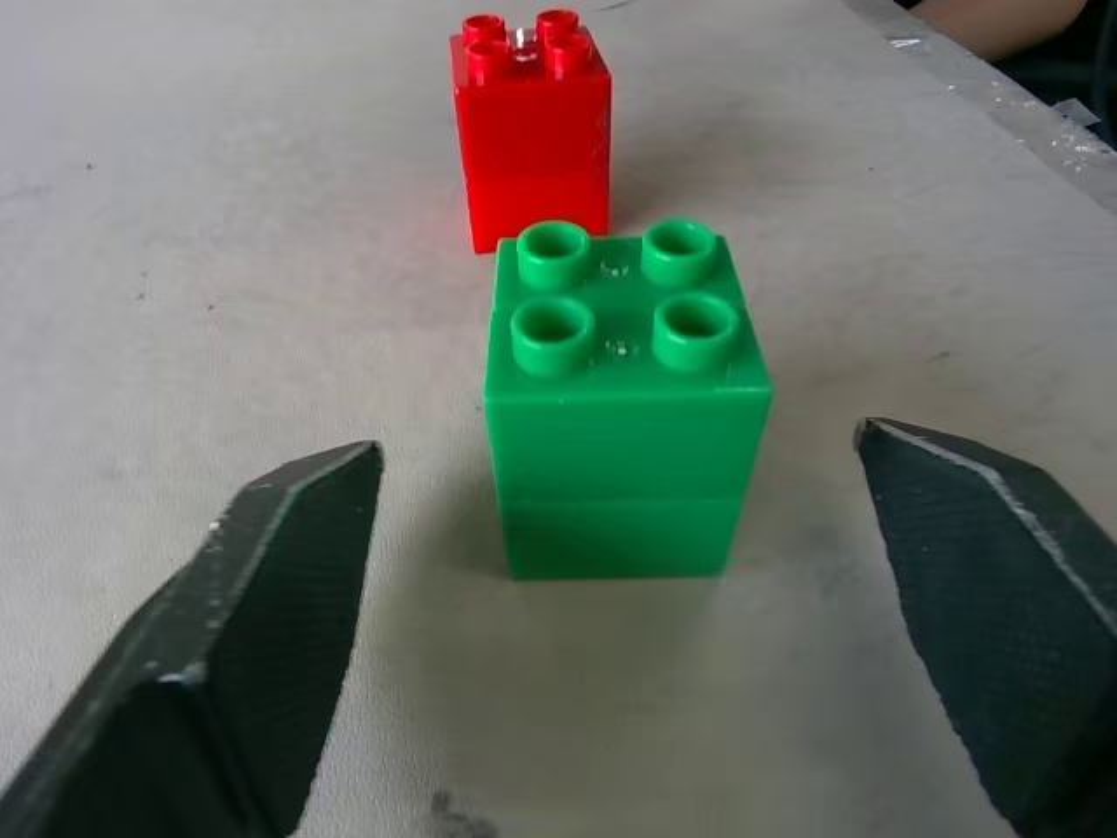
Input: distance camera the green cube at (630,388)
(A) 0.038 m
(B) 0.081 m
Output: (B) 0.081 m
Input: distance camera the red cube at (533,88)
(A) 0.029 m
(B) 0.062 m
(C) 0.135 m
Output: (C) 0.135 m
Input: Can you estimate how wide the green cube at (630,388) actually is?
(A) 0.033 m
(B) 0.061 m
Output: (A) 0.033 m
